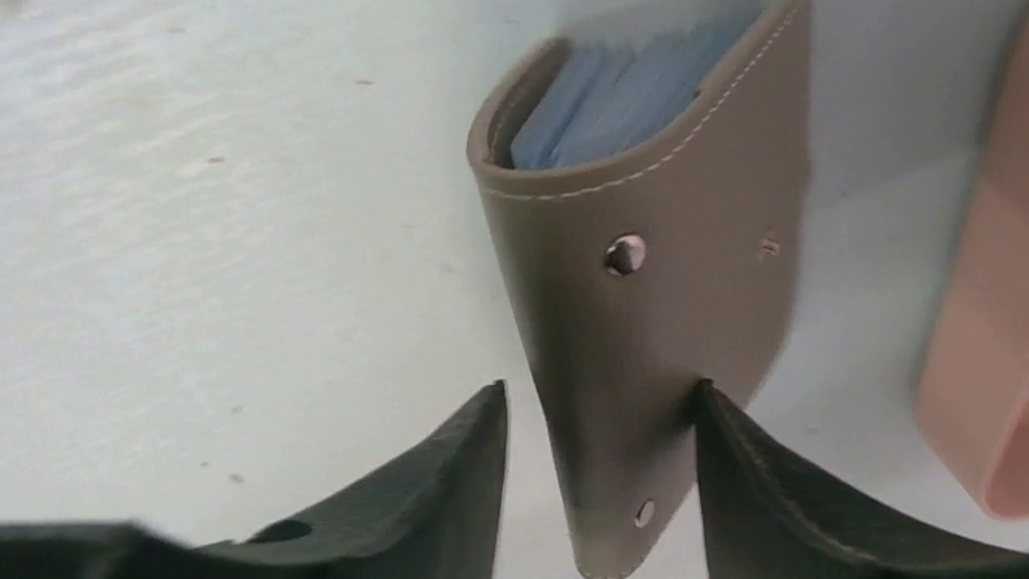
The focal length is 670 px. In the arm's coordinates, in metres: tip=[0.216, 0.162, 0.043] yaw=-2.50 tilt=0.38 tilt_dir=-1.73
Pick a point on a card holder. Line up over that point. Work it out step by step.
Card holder: pixel (644, 236)
Going straight down, the gripper lands at: (600, 397)
Error right in the picture ~ 0.000 m
Error up in the picture ~ 0.052 m
Picture right, in the arm's axes = (cos(yaw), sin(yaw)) = (cos(-2.50), sin(-2.50)) = (-0.801, -0.598)
Picture up, in the arm's axes = (-sin(yaw), cos(yaw)) = (0.598, -0.801)
Move = error right * picture right + error up * picture up = 0.000 * (-0.801, -0.598) + 0.052 * (0.598, -0.801) = (0.031, -0.042) m
New position = tip + move = (0.216, 0.162) + (0.031, -0.042) = (0.247, 0.120) m
Distance to move = sqrt(0.031**2 + (-0.042)**2) = 0.052 m
Already lined up (within 0.02 m)? 0.052 >= 0.02, so no
